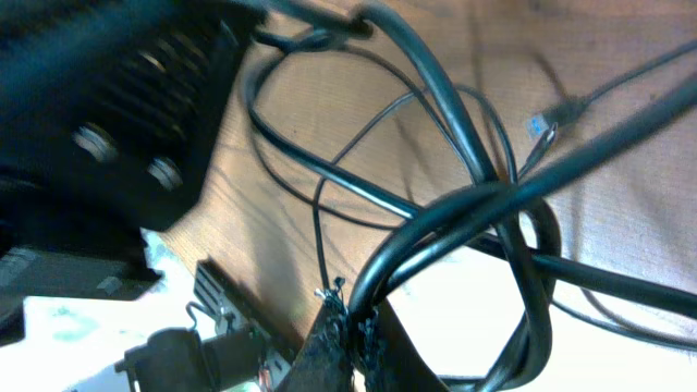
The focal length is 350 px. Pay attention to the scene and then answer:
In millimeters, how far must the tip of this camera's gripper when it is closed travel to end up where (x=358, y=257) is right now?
270

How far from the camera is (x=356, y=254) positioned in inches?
14.37

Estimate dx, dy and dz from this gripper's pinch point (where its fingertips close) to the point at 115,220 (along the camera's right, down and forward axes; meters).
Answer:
(-0.070, -0.027, 0.013)

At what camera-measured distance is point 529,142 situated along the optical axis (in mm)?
249

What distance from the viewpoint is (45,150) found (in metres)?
0.09

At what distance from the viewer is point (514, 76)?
256 mm

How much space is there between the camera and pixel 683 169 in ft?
0.64

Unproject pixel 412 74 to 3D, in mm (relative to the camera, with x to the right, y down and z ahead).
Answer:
(60, -108, 317)

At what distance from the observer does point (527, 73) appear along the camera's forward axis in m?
0.25

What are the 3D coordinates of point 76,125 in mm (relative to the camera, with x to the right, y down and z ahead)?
(-67, -17, 87)

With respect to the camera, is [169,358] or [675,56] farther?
[169,358]

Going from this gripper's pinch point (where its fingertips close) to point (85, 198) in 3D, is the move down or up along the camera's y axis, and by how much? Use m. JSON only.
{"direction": "up", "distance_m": 0.034}

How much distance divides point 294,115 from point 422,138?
0.19m

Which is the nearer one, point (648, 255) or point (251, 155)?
point (648, 255)

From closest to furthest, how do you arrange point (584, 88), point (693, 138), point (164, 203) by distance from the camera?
point (164, 203)
point (693, 138)
point (584, 88)

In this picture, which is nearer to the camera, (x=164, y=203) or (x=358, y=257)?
(x=164, y=203)

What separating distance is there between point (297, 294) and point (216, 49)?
371mm

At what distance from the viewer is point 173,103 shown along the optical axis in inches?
3.94

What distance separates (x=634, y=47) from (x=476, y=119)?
0.332 ft

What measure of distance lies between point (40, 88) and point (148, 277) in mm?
65

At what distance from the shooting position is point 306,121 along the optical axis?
41.8cm

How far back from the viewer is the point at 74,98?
84 millimetres

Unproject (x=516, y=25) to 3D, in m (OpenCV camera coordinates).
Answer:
(0.125, -0.123, 0.255)

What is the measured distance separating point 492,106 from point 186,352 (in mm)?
381

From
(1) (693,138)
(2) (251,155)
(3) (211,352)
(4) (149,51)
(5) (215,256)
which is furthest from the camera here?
(5) (215,256)

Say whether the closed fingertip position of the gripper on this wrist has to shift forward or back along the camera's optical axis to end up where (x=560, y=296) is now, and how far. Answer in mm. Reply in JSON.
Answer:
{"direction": "forward", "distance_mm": 142}

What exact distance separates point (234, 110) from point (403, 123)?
1.024ft
